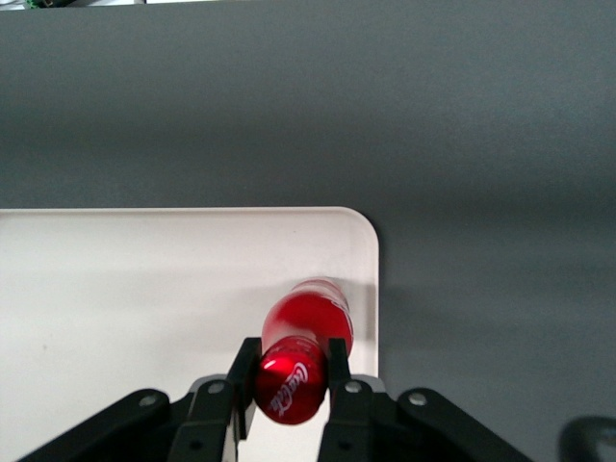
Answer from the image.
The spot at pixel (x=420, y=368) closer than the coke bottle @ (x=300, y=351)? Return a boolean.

False

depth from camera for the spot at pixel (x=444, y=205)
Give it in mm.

Estimated at 315 mm.

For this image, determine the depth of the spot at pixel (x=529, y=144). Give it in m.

Somewhere near 0.309 m.

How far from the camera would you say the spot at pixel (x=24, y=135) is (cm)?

34.1 cm.

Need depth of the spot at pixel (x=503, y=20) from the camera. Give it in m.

That's 0.310 m.

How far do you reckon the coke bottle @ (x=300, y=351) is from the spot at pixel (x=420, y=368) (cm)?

Roughly 21.9 cm.

